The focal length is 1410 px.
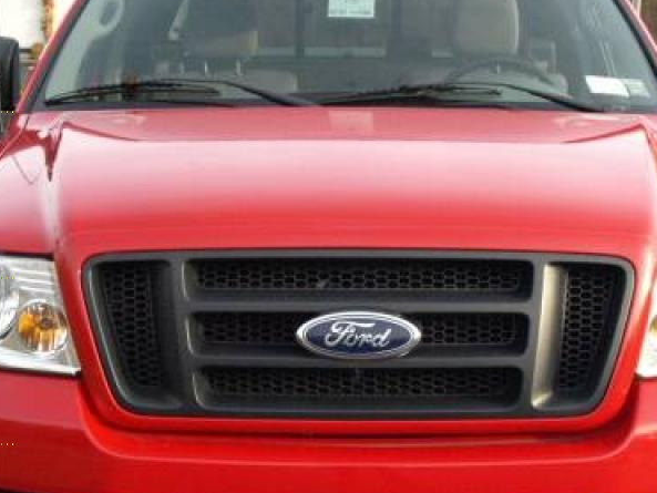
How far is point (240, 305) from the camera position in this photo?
2736mm

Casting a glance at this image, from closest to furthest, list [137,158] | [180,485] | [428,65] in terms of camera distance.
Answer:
1. [180,485]
2. [137,158]
3. [428,65]

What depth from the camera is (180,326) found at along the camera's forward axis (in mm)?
2740

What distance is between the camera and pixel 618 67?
4176 mm

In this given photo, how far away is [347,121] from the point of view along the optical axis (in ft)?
11.7

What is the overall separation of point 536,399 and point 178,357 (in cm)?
71

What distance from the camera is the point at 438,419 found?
2.73m

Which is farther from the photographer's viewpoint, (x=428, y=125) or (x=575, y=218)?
(x=428, y=125)

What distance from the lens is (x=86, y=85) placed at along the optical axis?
4095 mm

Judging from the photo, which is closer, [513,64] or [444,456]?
[444,456]

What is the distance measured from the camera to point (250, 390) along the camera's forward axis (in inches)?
110

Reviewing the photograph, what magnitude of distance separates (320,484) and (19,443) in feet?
1.96

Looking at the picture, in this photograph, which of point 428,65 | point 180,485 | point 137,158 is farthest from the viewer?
point 428,65

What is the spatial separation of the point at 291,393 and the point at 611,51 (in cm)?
195

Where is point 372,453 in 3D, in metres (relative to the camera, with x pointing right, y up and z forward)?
(0.09, -0.40, 2.70)

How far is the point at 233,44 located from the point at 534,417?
1.94 m

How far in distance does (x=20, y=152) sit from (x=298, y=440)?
46.2 inches

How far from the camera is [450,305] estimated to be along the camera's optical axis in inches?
108

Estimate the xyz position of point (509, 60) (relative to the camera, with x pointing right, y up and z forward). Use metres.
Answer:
(0.54, 0.55, 4.21)

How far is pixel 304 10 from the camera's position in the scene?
4.37 metres

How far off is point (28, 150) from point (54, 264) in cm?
70

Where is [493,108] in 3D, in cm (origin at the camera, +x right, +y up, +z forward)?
(45, 38, 384)
